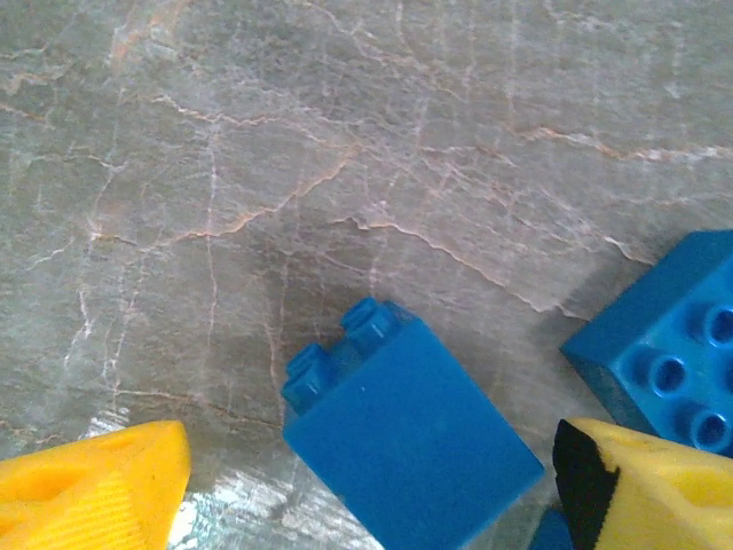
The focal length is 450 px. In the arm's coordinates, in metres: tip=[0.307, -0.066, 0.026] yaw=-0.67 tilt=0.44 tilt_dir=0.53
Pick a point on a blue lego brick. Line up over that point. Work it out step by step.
Blue lego brick: pixel (407, 434)
Going straight down, the gripper lands at: (366, 442)
Offset right in the picture ~ 0.006 m
Offset up in the picture ~ 0.006 m
Picture right, in the arm's axes = (cos(yaw), sin(yaw)) = (cos(-0.67), sin(-0.67)) = (0.784, -0.621)
Picture up, in the arm's axes = (-sin(yaw), cos(yaw)) = (0.621, 0.784)
Move = offset right * picture right + offset up * picture up = 0.006 * (0.784, -0.621) + 0.006 * (0.621, 0.784) = (0.008, 0.001) m
Target = tip + move = (0.307, -0.066) + (0.008, 0.001) = (0.315, -0.065) m
Length of the move = sqrt(0.008**2 + 0.001**2) = 0.008 m
Already lined up (within 0.02 m)? 0.008 < 0.02, so yes
